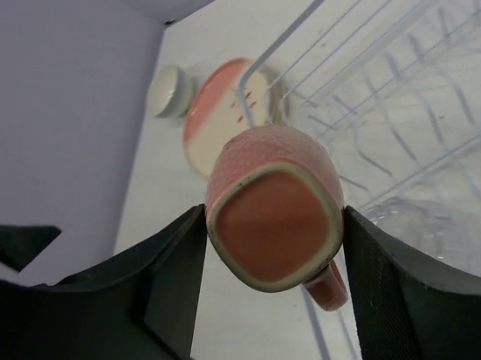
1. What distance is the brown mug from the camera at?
Approximately 0.12 m
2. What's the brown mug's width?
Approximately 0.05 m
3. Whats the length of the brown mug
Approximately 0.07 m
